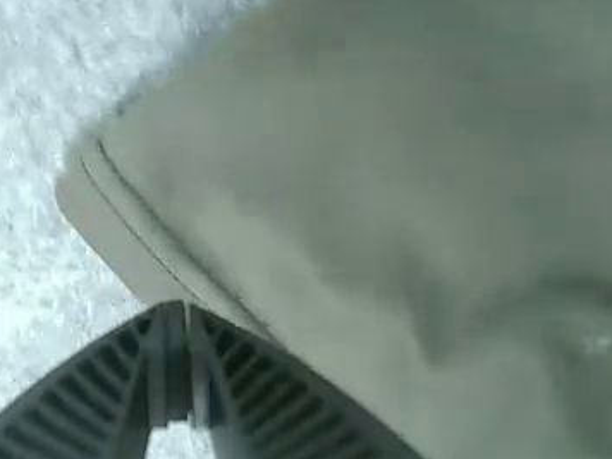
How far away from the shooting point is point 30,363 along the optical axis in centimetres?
22.6

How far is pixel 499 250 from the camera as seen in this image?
0.209 m

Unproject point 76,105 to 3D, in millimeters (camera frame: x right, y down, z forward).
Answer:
(-63, -34, 207)

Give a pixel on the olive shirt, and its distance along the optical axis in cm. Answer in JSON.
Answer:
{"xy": [459, 121], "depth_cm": 20.1}

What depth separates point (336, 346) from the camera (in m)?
0.220

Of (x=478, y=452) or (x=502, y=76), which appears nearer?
(x=502, y=76)

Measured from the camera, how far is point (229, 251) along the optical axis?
21.5 centimetres

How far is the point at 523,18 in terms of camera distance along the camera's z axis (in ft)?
0.639

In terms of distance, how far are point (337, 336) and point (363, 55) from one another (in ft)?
0.253

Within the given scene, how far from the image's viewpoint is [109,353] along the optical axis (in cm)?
11.7

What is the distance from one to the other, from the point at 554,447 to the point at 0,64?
7.23 inches

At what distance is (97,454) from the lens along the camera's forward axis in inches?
3.76

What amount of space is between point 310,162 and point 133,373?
105 mm

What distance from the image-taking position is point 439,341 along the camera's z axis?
0.217 metres

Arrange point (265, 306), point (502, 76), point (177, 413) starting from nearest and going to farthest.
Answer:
point (177, 413)
point (502, 76)
point (265, 306)

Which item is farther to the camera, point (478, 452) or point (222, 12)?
point (478, 452)

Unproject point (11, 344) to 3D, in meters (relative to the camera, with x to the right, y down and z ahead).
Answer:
(-0.087, 0.034, 0.225)

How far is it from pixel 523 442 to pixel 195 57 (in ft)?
0.452
